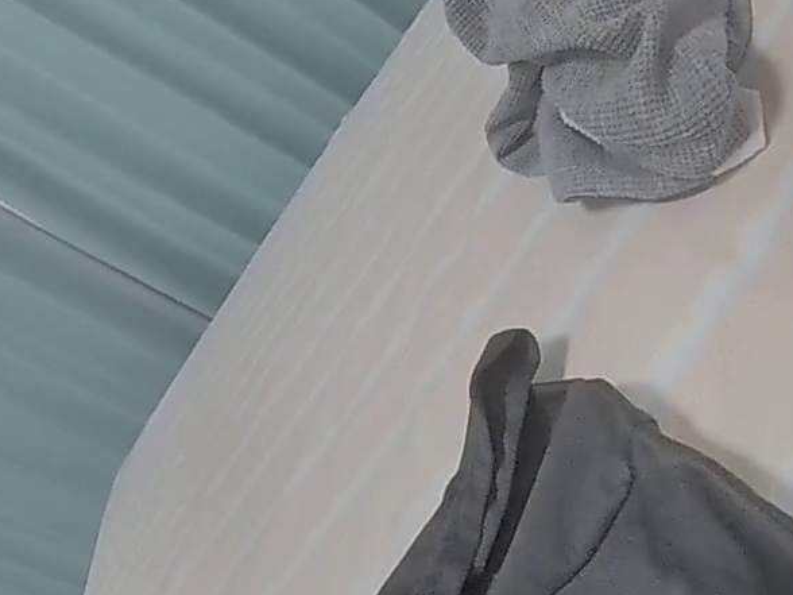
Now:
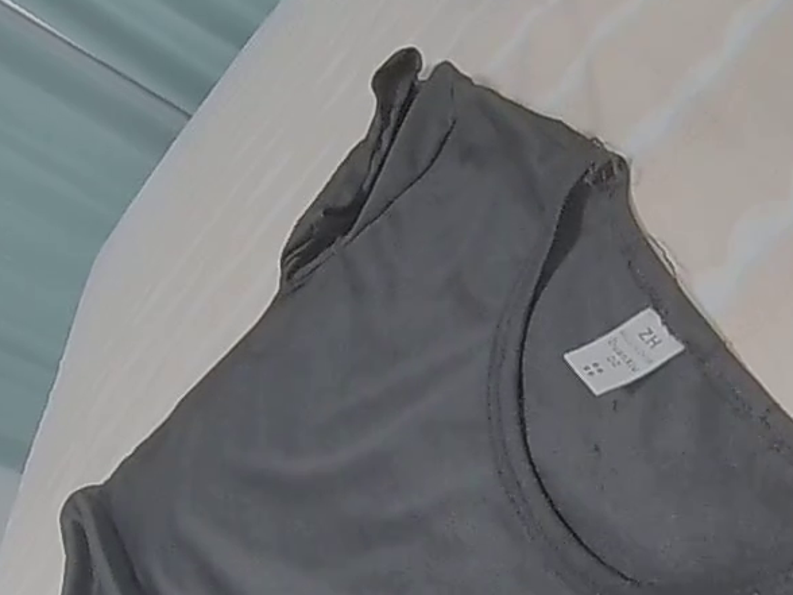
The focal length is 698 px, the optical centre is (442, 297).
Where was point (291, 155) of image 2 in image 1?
[337, 434]
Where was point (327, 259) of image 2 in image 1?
out of view
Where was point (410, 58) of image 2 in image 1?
[521, 346]
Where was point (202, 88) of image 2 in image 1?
[222, 285]
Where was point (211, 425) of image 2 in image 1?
out of view
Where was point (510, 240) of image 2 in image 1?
out of view
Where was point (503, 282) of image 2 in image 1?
out of view
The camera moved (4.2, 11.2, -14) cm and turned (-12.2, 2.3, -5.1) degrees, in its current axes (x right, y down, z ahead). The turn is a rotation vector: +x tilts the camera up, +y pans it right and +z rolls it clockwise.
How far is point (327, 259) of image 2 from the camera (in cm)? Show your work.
In image 1: out of view, so can't triangulate
Depth by eye ~ 42.0 cm
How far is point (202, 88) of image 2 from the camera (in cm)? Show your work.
In image 1: (222, 285)
Lens distortion: too large to triangulate
Depth by eye ~ 167.5 cm
